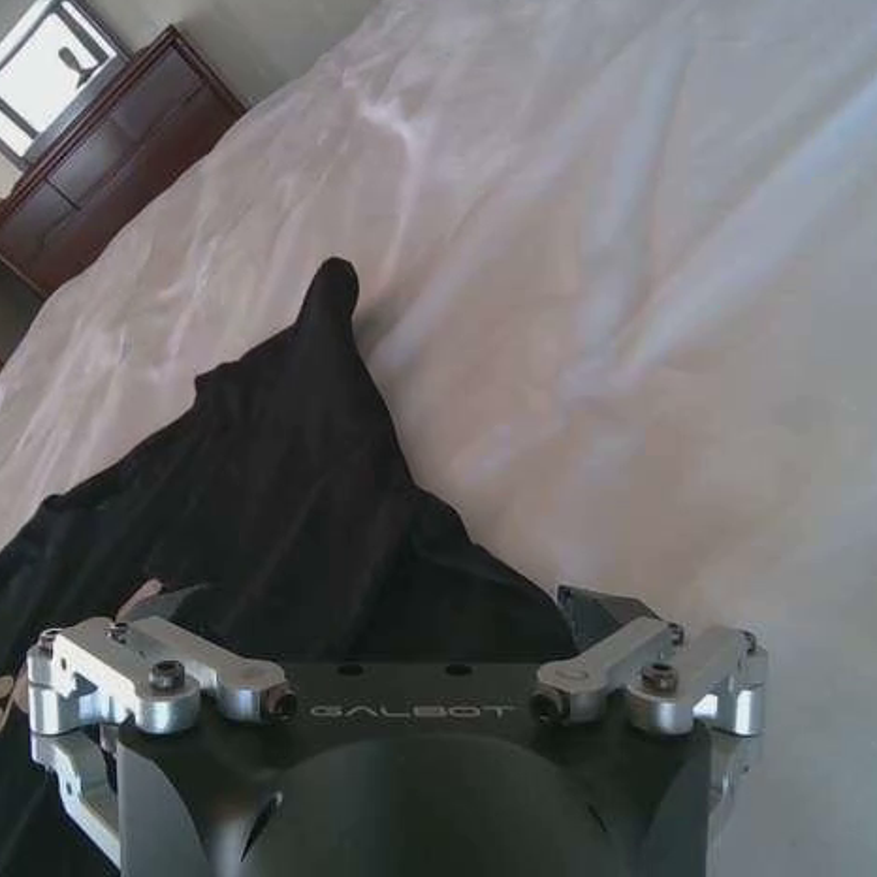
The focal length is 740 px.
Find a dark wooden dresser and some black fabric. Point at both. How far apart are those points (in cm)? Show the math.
Dark wooden dresser: at (160, 115), depth ≈ 269.9 cm
Black fabric: at (273, 499), depth ≈ 36.6 cm
Difference in the image plane ≈ 137.3 cm
Depth difference = 269.9 - 36.6 = 233.3 cm
Straight-line distance = √(difference in the image plane² + depth difference²) = √(137.3² + 233.3²) = 270.7 cm
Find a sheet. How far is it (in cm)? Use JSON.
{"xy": [642, 209], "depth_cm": 31.5}
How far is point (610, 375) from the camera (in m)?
0.271
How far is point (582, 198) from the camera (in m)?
0.353
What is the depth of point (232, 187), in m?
1.026
